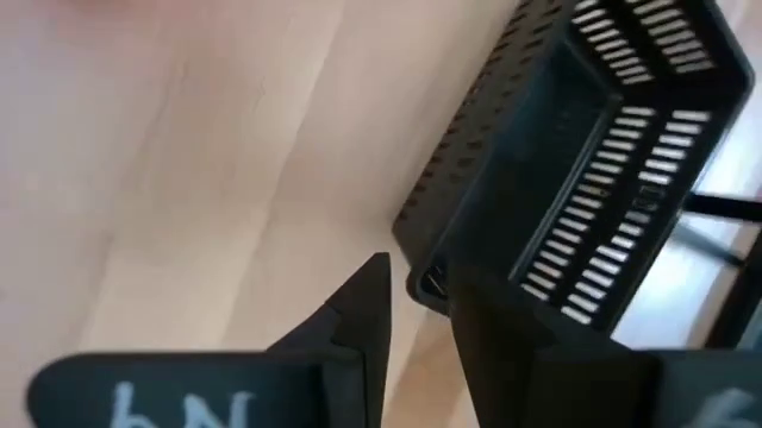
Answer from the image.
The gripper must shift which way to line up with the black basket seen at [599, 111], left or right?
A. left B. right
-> B
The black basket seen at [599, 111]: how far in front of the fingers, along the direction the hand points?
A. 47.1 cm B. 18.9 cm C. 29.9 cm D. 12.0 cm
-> D
